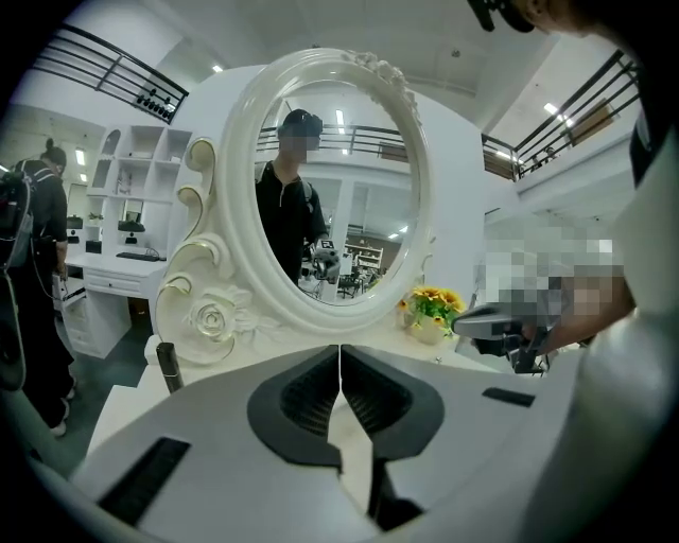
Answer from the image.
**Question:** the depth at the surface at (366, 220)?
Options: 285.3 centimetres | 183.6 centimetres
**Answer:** 285.3 centimetres

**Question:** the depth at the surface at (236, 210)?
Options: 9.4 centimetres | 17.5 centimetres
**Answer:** 17.5 centimetres

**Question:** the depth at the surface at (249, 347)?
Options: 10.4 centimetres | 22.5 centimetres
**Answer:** 22.5 centimetres

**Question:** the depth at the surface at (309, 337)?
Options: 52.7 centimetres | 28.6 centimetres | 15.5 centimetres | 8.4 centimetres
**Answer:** 28.6 centimetres

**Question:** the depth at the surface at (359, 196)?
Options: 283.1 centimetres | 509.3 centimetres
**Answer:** 283.1 centimetres

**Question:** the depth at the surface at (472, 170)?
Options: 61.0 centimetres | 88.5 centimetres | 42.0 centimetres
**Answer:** 61.0 centimetres

